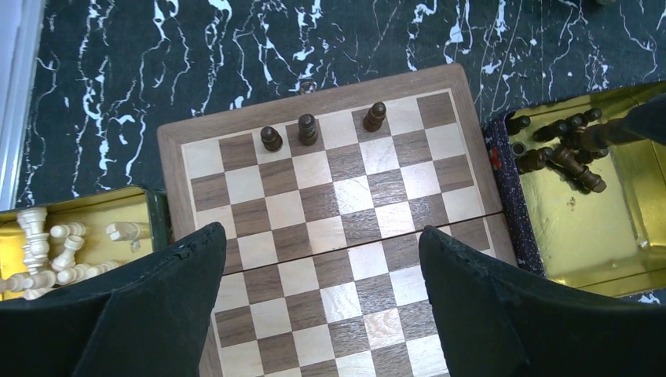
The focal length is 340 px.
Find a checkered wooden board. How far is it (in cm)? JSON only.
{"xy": [304, 200], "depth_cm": 29.9}
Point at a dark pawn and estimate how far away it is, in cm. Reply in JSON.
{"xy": [375, 115], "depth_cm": 27.4}
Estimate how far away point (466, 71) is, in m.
0.34
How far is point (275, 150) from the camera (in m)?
0.30
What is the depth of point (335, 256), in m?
0.29
